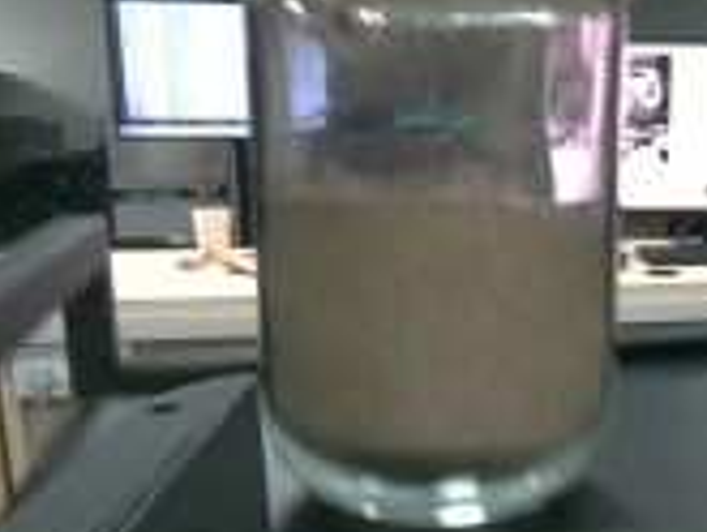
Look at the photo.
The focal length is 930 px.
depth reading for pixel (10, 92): 5.4 meters.
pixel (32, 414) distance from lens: 1.4 meters.
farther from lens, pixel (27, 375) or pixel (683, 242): Pixel (683, 242).
